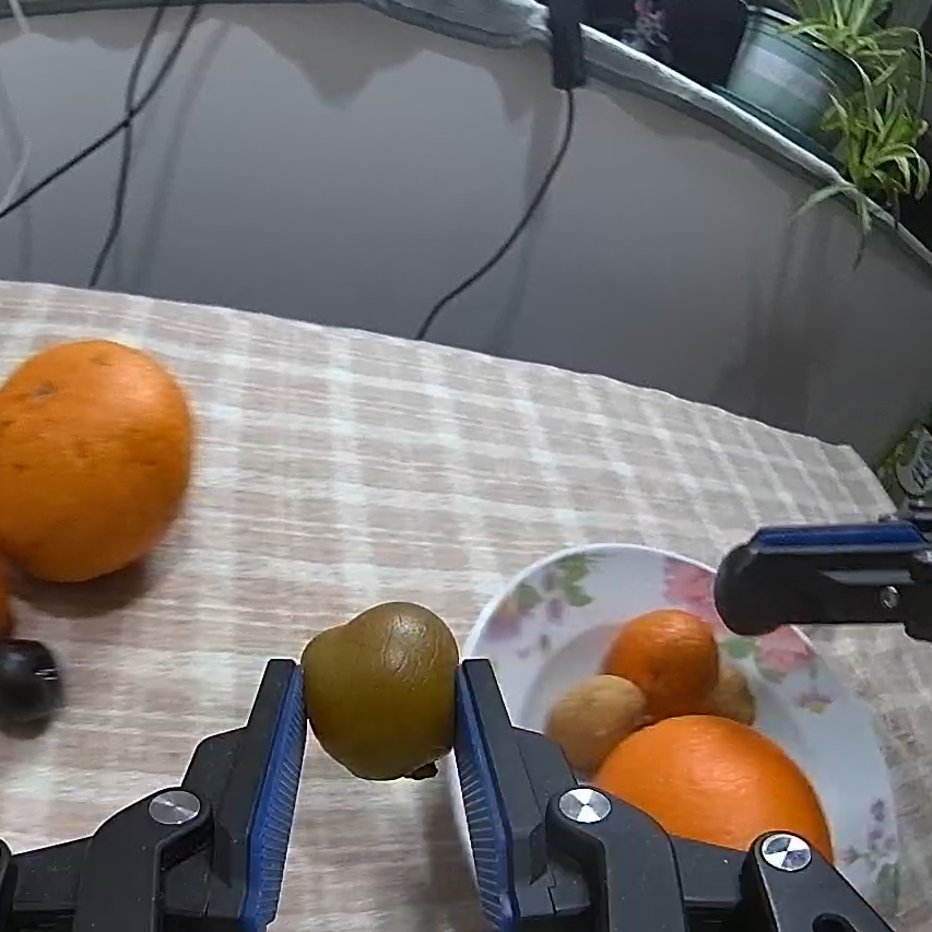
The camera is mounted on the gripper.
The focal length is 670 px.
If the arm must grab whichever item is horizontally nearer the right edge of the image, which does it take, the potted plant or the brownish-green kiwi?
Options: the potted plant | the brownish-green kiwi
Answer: the potted plant
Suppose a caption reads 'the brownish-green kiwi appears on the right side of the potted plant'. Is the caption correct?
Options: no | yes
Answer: no
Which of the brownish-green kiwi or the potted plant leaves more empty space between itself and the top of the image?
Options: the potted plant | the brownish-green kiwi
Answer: the brownish-green kiwi
